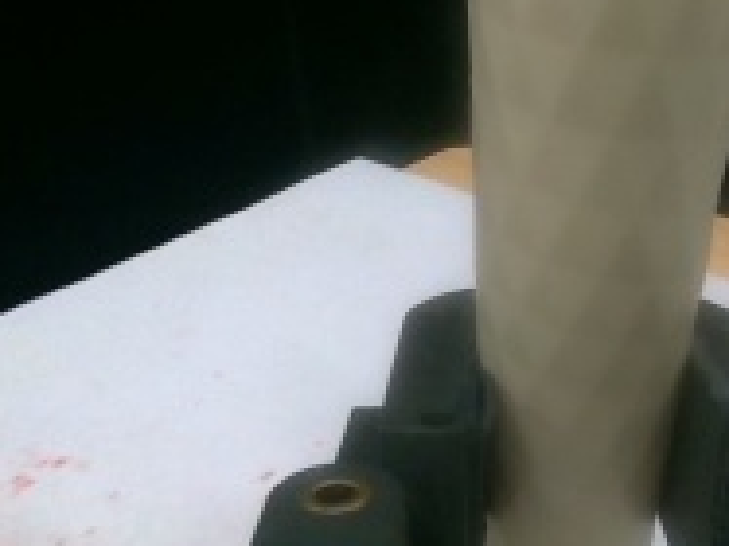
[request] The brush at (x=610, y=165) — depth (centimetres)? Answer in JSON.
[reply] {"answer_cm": 6.8}
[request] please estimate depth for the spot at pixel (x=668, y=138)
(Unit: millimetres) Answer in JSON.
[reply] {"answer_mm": 66}
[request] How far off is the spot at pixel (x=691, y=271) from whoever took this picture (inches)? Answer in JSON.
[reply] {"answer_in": 3.0}
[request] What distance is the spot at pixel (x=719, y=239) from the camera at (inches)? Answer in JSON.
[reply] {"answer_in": 18.2}
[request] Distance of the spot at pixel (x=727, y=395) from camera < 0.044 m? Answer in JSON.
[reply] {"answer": false}
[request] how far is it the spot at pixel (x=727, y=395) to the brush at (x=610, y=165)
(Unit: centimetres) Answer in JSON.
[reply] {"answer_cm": 2.6}
